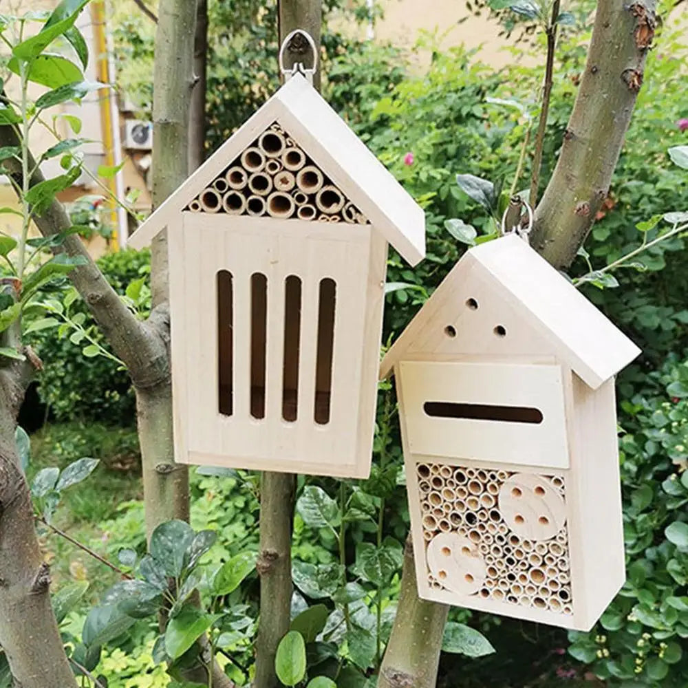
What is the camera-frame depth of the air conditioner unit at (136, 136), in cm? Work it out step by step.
Edges: (138, 119), (138, 150)
Actual size across the view ≈ 16.8 cm
Apparent size = 150 - 119 = 31 px
Focal length ≈ 690 px
Depth = focal length × actual size / apparent size = 690 × 16.8 / 31 = 373.9 cm
